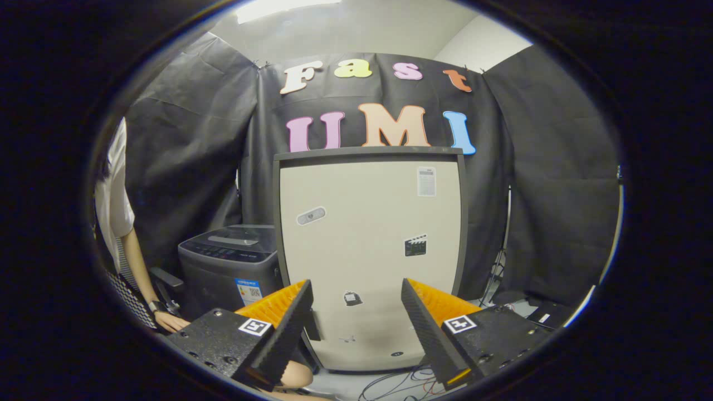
* **pixel (329, 150) distance from viewpoint:** 30 cm.
* **estimated depth of pixel (465, 146):** 76 cm.
* **depth to pixel (395, 84):** 75 cm.
